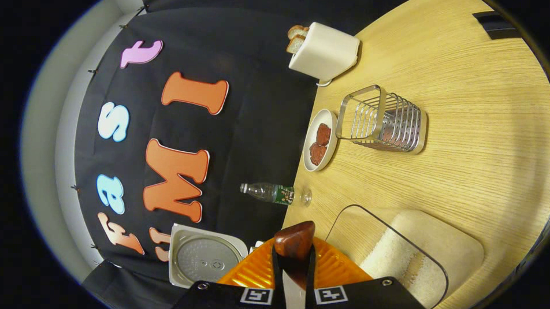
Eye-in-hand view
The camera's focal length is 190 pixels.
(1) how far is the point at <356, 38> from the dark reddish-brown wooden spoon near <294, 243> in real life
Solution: about 53.5 cm
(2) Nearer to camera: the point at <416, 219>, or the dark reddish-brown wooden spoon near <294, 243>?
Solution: the dark reddish-brown wooden spoon near <294, 243>
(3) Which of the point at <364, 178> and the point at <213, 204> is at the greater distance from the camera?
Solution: the point at <213, 204>
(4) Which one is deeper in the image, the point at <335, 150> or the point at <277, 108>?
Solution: the point at <277, 108>
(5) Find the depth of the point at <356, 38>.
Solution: about 36.8 cm
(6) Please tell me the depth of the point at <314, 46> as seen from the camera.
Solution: about 36.4 cm
